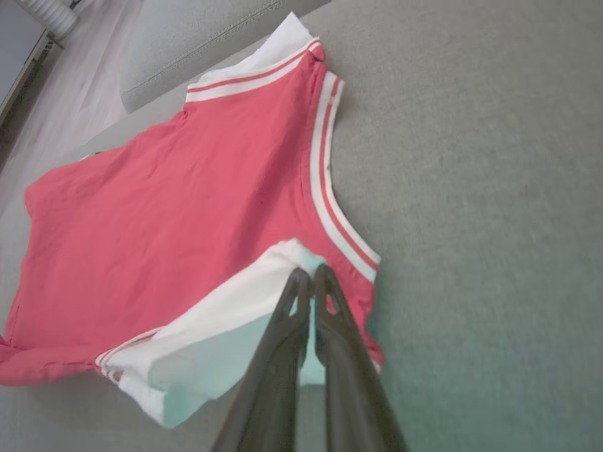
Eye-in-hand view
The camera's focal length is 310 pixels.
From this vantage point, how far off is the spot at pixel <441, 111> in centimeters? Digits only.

20.9

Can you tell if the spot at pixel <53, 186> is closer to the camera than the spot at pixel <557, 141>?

no

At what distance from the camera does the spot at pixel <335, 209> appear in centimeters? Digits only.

20.3

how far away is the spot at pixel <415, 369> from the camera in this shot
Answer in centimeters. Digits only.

15.7

